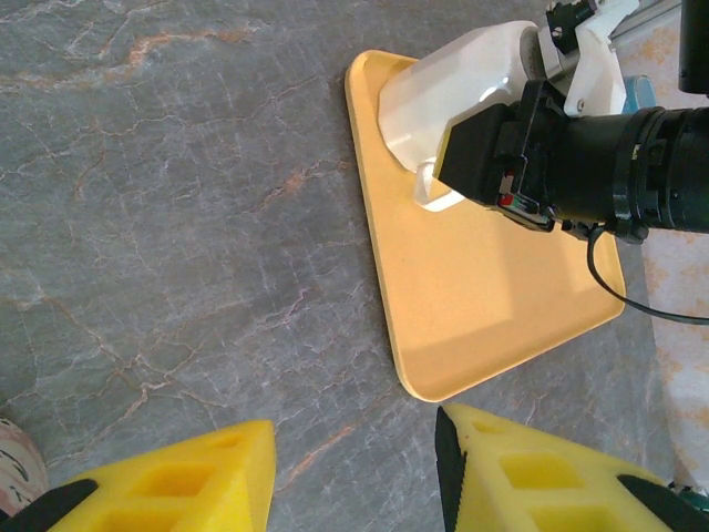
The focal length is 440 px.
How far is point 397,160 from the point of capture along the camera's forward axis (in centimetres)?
34.2

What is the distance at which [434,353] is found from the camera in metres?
0.342

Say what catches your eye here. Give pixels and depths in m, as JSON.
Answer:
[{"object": "white mug", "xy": [454, 94], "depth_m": 0.281}, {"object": "yellow tray", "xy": [487, 321], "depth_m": 0.387}]

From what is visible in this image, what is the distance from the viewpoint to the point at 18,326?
19.4 cm

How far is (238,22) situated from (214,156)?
0.095 meters

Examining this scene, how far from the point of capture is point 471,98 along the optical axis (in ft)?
0.898

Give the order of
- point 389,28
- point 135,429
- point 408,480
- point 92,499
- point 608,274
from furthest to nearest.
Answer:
point 608,274 → point 389,28 → point 408,480 → point 135,429 → point 92,499

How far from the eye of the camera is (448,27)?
16.12 inches

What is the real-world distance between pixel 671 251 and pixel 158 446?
2.448 feet

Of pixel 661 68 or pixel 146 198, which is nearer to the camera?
pixel 146 198

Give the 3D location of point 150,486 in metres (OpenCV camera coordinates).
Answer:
(-0.032, 0.035, 0.070)

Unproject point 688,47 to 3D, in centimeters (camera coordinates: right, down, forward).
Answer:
(13.3, -8.6, 17.0)

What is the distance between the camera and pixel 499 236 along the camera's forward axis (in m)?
0.412

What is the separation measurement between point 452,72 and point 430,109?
1.10 inches

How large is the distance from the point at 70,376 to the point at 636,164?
282 mm

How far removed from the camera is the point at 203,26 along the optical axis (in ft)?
0.866

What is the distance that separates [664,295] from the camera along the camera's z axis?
66.9 centimetres

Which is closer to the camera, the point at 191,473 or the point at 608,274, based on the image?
the point at 191,473
